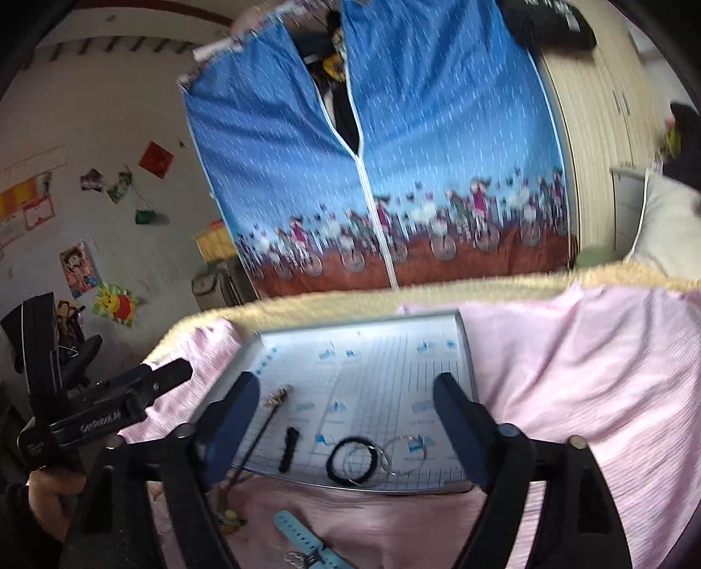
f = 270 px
Where in the image can you see the tray? Don't guess: give unknown if it isn't shown.
(464, 341)
